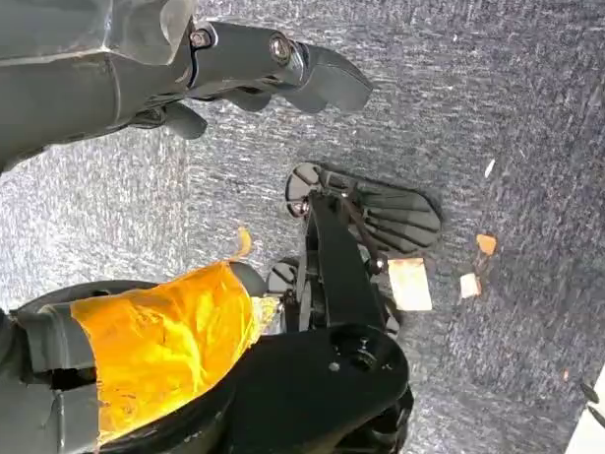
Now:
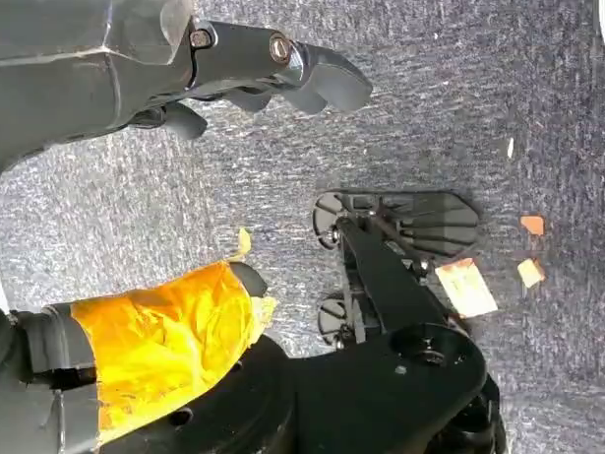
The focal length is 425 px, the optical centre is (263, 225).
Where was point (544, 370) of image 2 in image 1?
[454, 370]
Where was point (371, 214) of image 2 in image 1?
[343, 195]
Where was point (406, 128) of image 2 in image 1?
[400, 121]
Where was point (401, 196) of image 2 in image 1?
[376, 185]
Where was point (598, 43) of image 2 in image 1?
[600, 92]
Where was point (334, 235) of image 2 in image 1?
[303, 207]
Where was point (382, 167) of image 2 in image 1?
[366, 153]
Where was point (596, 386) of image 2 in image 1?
[492, 393]
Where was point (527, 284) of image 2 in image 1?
[464, 294]
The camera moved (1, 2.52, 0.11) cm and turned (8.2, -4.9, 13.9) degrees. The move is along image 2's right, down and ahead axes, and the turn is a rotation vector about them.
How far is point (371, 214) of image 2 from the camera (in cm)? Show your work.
Match in image 1: (343, 195)
Lens distortion: small
Corrected for the turn = (343, 195) rotated by (-8.2, 4.9, -13.9) degrees = (378, 232)
Disparity in y = 232 − 214 = 18 px
Pixels from centre = 232 − 225 = 7 px
Depth = (focal length × move down − pixels from centre × move ahead) ÷ disparity = (425 × 2.52 − 7 × 0.11) ÷ 18 = (1071 − 0.77) ÷ 18 = 1070.23 ÷ 18 = 59.5 cm
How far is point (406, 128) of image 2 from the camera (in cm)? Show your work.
Match in image 1: (400, 121)
Lens distortion: small
Corrected for the turn = (400, 121) rotated by (-8.2, 4.9, -13.9) degrees = (414, 147)
Disparity in y = 147 − 128 = 19 px
Pixels from centre = 147 − 225 = -78 px
Depth = (focal length × move down − pixels from centre × move ahead) ÷ disparity = (425 × 2.52 − (-78) × 0.11) ÷ 19 = (1071 − (-8.58)) ÷ 19 = 1079.58 ÷ 19 = 56.8 cm
